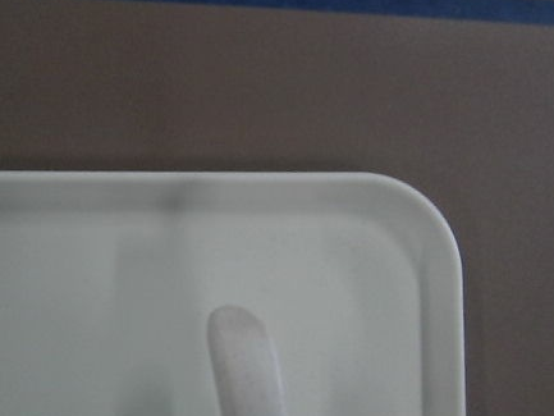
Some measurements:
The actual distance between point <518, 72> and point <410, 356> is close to 4.3 inches.
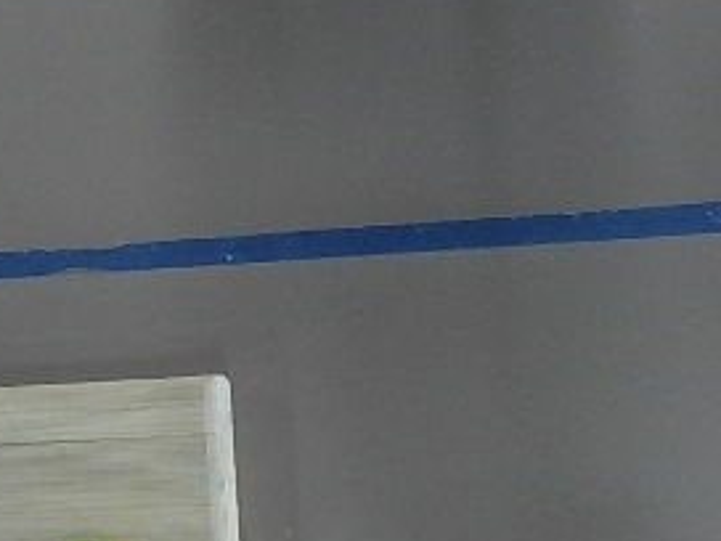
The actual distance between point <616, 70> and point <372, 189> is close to 3.6 inches.
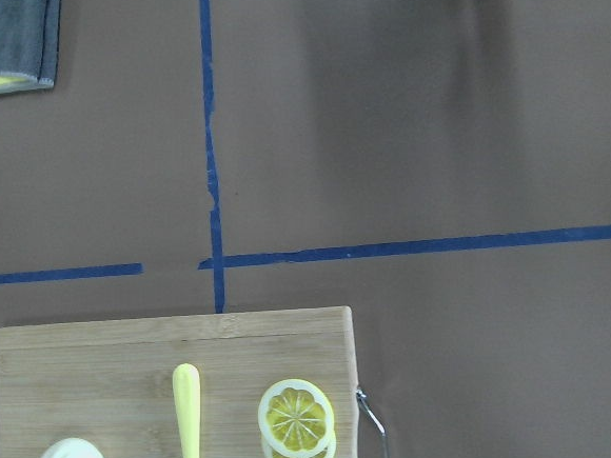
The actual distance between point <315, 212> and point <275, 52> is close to 5.6 inches.
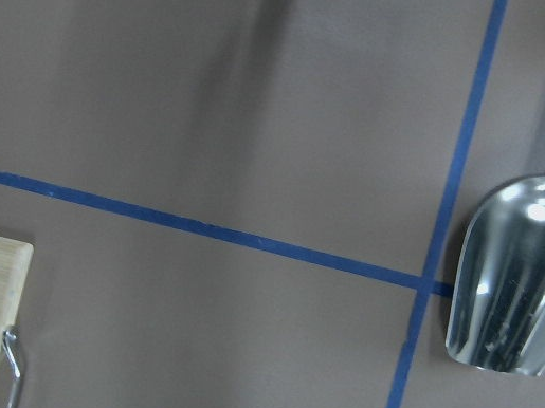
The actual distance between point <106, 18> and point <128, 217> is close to 6.0 inches.
